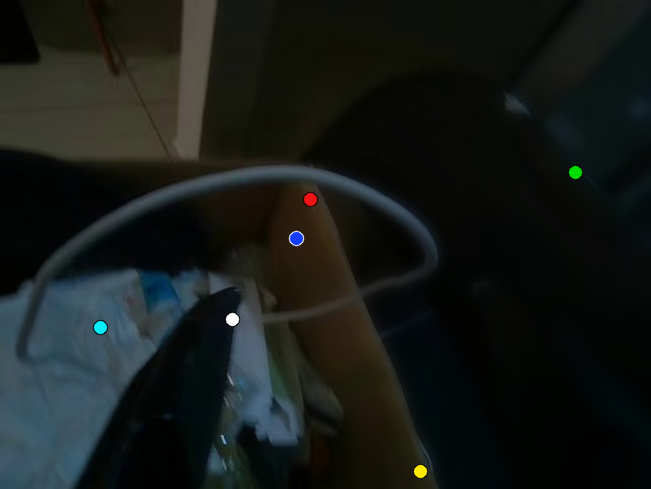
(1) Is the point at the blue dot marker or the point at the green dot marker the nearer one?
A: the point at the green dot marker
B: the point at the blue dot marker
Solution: A
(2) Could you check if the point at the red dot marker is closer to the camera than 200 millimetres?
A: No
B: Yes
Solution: A
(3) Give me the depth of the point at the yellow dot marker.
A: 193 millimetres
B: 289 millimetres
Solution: B
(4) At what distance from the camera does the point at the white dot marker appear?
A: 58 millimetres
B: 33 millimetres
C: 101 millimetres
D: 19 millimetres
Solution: C
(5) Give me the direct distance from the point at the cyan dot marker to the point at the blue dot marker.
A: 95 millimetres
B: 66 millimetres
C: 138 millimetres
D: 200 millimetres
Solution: D
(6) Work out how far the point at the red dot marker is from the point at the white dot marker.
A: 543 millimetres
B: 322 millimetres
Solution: B
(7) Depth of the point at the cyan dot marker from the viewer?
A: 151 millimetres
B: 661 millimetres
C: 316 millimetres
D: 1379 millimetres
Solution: C
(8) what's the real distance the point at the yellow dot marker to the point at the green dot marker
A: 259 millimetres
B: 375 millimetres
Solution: A
